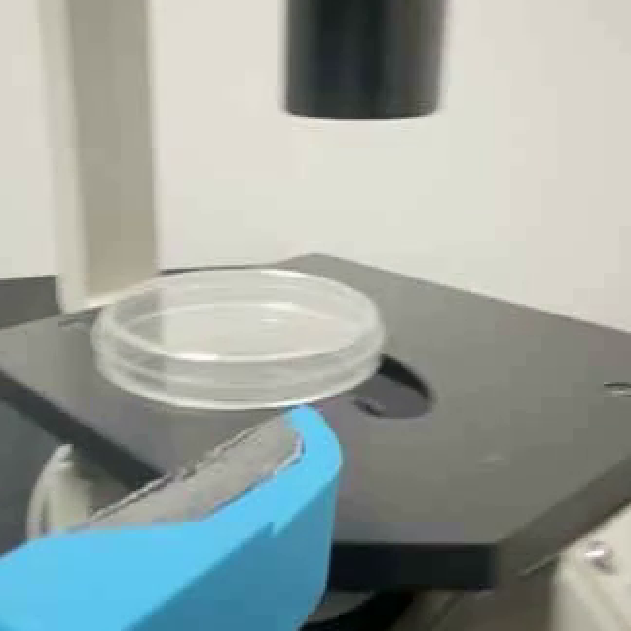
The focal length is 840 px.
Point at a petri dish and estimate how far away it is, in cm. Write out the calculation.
Location: (238, 332)
Edges: (90, 339), (384, 339)
Span in the image = 384 - 90 = 294 px
Physical span ~ 9.4 cm
Distance from the camera = focal length * physical span / span in the image = 840 * 9.4 / 294 = 26.9 cm
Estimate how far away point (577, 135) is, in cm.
70.6
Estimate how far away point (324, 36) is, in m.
0.219
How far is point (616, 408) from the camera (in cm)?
23.0
